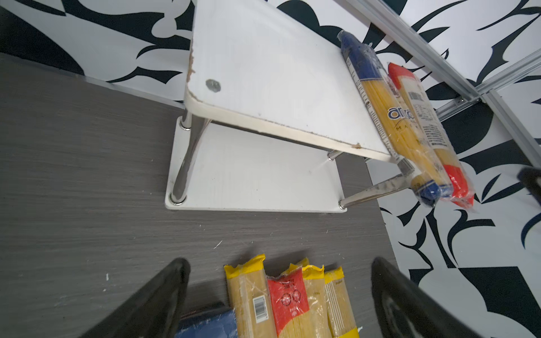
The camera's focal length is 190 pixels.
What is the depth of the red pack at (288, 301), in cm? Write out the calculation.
Physical size ≈ 8.0 cm
Endpoints: (271, 305), (307, 298)
Size in the image = √((307 - 271)² + (305 - 298)²) = 37 px
Depth = focal length · physical size / size in the image = 190 · 8.0 / 37 = 41.1 cm
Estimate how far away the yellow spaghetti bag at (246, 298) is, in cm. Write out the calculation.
Physical size ≈ 7.9 cm
Endpoints: (230, 301), (269, 296)
Size in the image = √((269 - 230)² + (301 - 296)²) = 39 px
Depth = focal length · physical size / size in the image = 190 · 7.9 / 39 = 38.5 cm
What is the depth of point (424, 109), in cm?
34.1
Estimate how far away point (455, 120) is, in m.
0.670
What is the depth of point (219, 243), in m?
0.431
